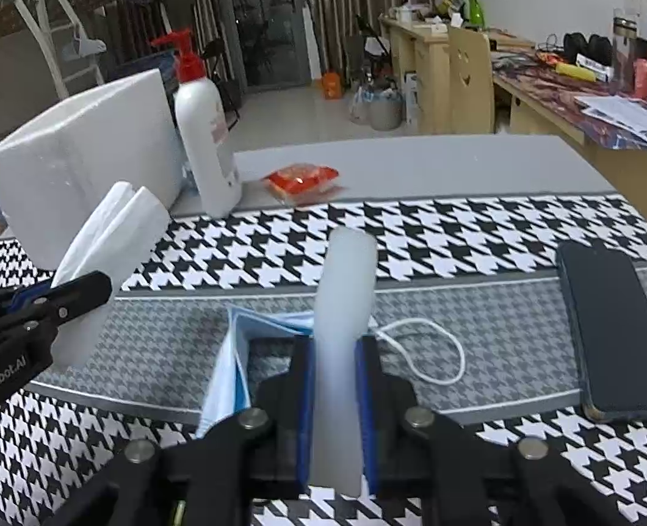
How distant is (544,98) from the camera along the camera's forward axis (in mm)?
620

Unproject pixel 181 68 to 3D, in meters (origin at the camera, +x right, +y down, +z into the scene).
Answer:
(-0.137, -0.183, 0.304)

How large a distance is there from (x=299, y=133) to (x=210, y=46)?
0.973 metres

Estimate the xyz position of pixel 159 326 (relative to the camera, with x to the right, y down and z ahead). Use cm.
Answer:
(-13.1, 5.2, 27.7)

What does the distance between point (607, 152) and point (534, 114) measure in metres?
0.258

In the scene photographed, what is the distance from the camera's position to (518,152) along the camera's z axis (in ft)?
1.421

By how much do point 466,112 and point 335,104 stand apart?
2205 mm

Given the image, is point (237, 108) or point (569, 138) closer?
point (569, 138)

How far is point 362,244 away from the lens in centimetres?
16.1

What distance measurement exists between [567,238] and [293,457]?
12.92 inches

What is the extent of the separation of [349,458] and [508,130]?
1.047 meters

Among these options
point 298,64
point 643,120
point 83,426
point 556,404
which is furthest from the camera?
point 298,64

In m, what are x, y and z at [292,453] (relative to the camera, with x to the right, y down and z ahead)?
(-0.007, 0.040, 0.072)

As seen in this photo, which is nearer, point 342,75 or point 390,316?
point 390,316

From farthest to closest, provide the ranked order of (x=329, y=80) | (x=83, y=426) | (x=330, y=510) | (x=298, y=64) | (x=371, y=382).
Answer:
(x=298, y=64), (x=329, y=80), (x=83, y=426), (x=330, y=510), (x=371, y=382)

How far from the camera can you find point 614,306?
211mm

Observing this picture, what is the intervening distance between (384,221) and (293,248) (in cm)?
8.9

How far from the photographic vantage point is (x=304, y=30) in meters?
3.256

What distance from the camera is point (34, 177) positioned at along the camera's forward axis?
0.265m

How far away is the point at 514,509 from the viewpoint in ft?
0.178

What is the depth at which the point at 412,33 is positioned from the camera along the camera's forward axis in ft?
5.458

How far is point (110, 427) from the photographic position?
0.208 metres

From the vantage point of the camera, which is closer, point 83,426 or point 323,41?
point 83,426
